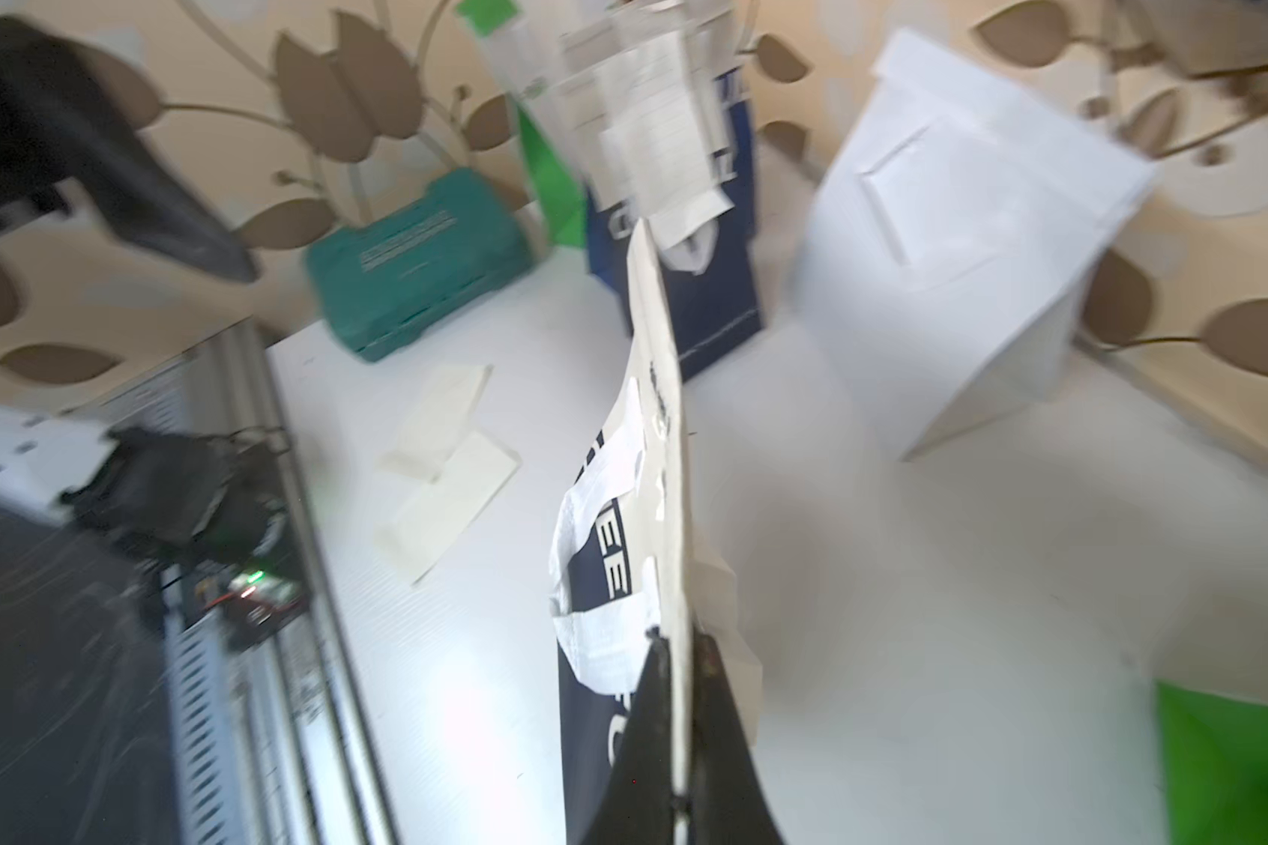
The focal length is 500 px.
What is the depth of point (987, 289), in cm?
35.5
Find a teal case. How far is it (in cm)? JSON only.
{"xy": [399, 272], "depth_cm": 61.4}
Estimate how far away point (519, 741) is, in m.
0.38
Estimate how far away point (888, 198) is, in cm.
42.1
